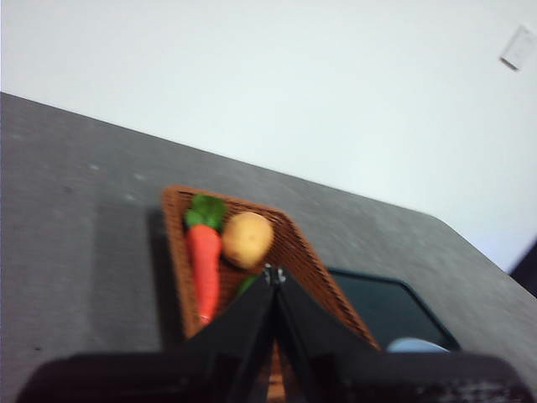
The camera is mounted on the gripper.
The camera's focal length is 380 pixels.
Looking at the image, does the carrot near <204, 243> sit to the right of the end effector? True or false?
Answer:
false
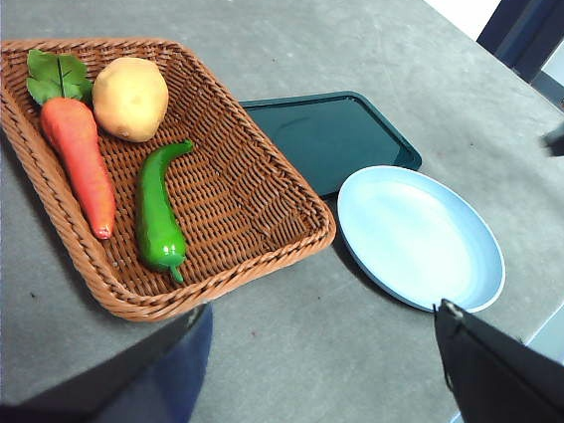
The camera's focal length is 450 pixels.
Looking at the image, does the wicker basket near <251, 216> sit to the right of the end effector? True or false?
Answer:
false
